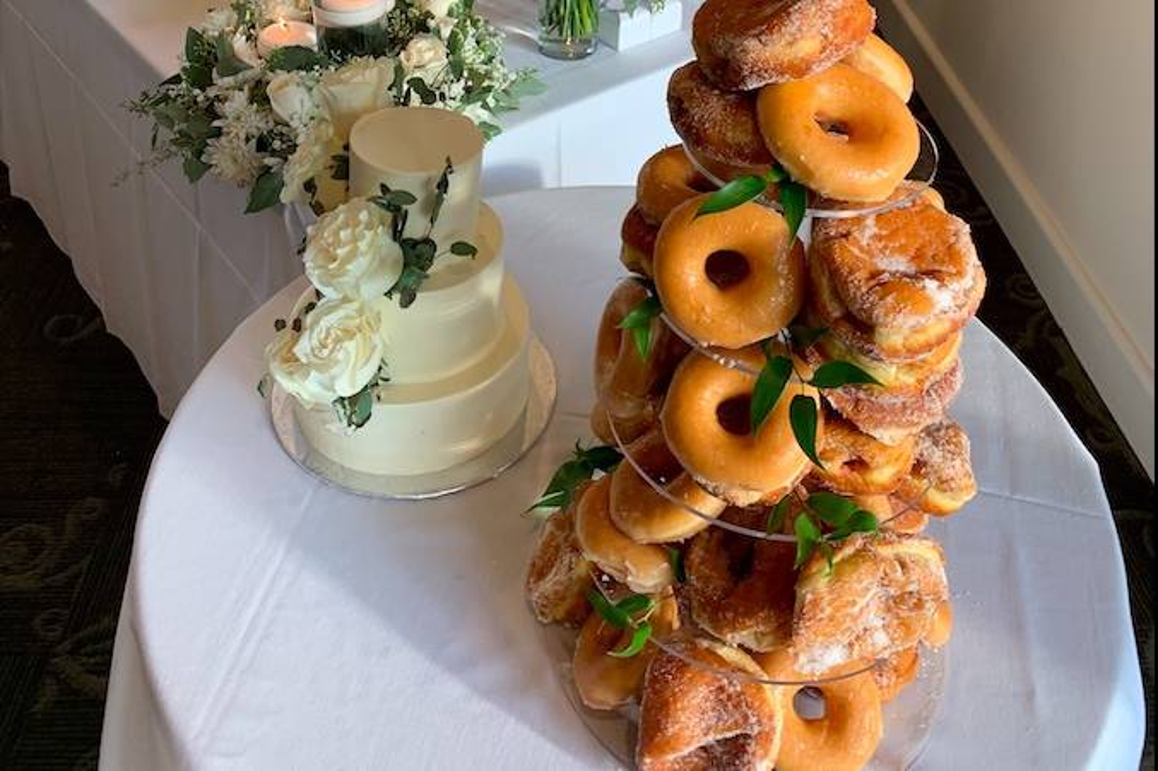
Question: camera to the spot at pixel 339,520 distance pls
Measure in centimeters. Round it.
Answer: 140 cm

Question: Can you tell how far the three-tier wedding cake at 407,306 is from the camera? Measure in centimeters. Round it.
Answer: 136 cm

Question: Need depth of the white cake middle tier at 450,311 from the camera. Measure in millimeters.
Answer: 1393 mm

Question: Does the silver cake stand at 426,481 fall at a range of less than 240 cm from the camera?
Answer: yes

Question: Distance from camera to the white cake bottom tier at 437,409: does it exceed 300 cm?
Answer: no

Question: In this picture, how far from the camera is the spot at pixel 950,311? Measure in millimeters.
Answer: 1113 mm

